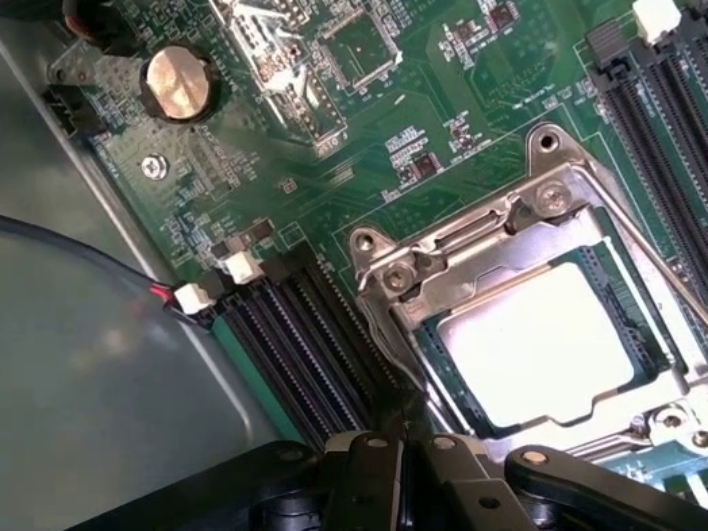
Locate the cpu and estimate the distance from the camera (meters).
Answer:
[554,342], 0.143 meters

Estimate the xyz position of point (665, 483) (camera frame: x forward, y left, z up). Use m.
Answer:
(0.155, -0.092, -0.064)

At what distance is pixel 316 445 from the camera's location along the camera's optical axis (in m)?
0.180

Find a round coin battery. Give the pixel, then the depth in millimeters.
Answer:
[180, 83], 150 millimeters

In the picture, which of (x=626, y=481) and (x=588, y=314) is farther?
(x=588, y=314)

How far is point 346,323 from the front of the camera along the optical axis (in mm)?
162

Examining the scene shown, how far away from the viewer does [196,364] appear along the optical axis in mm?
172

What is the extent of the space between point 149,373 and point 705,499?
0.166 metres

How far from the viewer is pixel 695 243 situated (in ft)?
0.430

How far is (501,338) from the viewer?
146 mm

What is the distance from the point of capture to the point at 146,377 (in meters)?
0.152

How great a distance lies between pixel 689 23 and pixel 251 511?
131mm

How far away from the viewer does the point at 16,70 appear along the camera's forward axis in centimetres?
16.0

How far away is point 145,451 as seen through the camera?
0.140 m

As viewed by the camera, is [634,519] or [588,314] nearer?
[634,519]

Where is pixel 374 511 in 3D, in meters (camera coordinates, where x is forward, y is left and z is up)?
(0.083, -0.003, -0.039)

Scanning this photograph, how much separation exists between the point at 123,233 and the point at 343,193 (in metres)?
0.073

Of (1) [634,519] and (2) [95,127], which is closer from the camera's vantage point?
(1) [634,519]

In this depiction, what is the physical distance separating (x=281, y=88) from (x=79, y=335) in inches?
3.39
